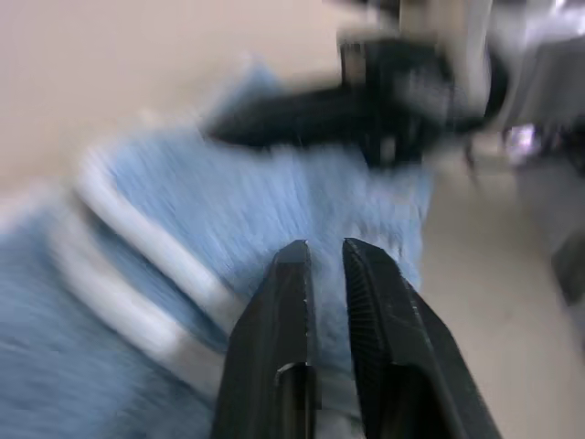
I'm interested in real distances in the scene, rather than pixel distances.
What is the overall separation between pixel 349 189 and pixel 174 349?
0.088 meters

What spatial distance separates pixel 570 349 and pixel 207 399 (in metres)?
0.149

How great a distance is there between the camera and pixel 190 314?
0.288ft

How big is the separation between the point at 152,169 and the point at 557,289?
0.188 meters

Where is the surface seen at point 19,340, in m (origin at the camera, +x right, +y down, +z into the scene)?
(-0.058, 0.025, 0.074)

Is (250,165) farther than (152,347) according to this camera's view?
Yes

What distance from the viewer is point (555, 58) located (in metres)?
0.163

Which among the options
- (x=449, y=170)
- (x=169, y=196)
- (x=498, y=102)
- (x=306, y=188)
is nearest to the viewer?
(x=169, y=196)

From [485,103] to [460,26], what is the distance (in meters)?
0.037

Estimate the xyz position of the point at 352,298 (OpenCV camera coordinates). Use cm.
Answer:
(1.3, 1.8, 8.2)

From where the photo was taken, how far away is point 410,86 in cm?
14.0

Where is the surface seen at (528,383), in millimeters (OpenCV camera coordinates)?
(84, 59, 128)

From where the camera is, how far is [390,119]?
14.6cm

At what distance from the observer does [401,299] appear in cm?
7.0

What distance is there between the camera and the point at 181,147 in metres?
0.117

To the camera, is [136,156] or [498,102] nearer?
[136,156]

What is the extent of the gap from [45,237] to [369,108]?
0.119 metres

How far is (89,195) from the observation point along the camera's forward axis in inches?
3.62

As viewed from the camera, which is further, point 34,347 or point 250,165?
point 250,165

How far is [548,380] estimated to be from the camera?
13.1 cm

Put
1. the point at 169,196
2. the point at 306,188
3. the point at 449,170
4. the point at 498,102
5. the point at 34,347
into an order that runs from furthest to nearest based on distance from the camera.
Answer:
the point at 449,170
the point at 498,102
the point at 306,188
the point at 169,196
the point at 34,347

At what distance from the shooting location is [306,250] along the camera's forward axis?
91 millimetres

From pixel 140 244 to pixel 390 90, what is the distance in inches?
4.25
